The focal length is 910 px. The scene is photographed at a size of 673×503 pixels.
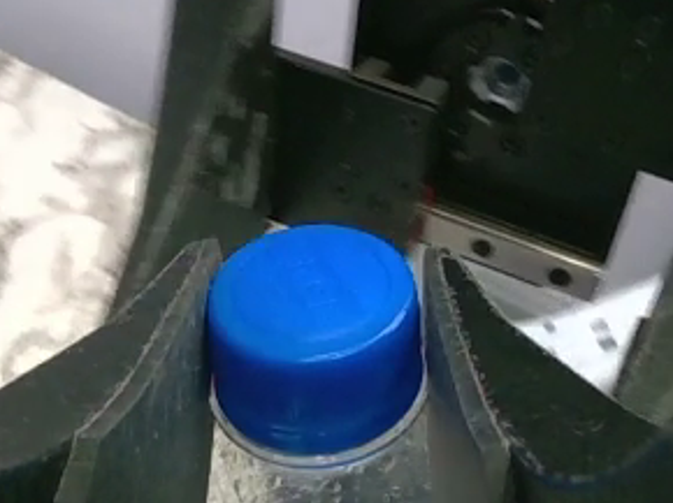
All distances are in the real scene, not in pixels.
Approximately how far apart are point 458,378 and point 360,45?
135 millimetres

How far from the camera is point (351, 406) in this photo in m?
0.120

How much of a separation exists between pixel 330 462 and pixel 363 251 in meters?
0.029

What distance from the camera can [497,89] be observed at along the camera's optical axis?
205 millimetres

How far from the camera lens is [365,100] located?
8.05 inches

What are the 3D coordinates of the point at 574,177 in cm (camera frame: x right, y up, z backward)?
(5.5, 1.7, -20.9)

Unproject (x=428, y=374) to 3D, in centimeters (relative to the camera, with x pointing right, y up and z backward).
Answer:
(1.2, -1.6, -12.2)

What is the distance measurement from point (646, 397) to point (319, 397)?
0.071 metres

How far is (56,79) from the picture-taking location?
2.293ft

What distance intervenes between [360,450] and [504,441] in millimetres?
54

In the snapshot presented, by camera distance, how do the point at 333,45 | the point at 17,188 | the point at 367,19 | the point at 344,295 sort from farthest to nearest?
the point at 333,45 > the point at 17,188 > the point at 367,19 > the point at 344,295

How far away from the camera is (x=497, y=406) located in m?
0.085

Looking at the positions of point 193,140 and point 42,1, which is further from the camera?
point 42,1

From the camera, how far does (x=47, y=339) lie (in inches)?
21.74

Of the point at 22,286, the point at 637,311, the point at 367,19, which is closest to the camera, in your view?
the point at 367,19

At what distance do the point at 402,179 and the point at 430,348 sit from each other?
100 millimetres

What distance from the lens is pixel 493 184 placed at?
0.721 ft

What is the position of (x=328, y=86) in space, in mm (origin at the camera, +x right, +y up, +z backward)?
(-2, 38, -206)

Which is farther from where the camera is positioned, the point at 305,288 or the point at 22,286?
the point at 22,286

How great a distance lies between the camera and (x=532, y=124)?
19.6cm

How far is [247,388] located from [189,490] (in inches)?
0.55

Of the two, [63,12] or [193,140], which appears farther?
[63,12]

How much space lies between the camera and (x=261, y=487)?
0.433 feet
